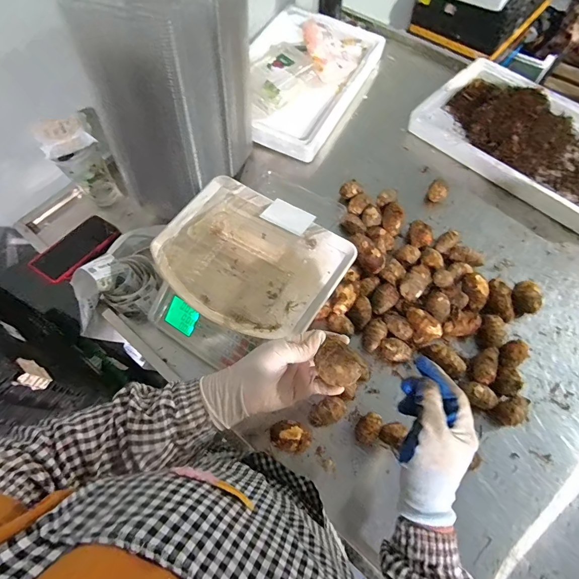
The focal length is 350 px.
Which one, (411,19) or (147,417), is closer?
(147,417)

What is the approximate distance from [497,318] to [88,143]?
79.8cm

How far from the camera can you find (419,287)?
2.034ft

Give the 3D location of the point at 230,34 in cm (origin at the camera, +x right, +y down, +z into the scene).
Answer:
(-10.1, -43.8, 60.3)

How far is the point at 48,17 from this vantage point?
0.605 m

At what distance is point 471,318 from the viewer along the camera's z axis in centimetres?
62.3

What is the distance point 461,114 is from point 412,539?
90.2cm

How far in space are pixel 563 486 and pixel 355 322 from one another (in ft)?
1.331

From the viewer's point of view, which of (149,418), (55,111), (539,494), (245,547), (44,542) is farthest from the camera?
(55,111)

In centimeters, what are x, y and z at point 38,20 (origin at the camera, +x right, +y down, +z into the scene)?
(-43.1, -46.1, 60.0)

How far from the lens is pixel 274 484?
469mm

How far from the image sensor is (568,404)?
0.597m

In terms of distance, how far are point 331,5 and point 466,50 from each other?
0.874 metres

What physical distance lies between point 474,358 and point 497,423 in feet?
0.357

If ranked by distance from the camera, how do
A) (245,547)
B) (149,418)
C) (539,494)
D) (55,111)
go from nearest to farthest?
(245,547) < (149,418) < (539,494) < (55,111)

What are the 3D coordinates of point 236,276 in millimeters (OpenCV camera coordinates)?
(-85, -22, 567)

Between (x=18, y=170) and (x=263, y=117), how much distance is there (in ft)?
1.757

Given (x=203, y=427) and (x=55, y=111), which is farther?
(x=55, y=111)

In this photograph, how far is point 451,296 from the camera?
64.0 cm

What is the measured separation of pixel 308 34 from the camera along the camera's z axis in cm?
90.3

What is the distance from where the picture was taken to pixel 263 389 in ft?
1.231

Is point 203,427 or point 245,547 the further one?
point 203,427

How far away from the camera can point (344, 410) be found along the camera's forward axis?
0.574 metres
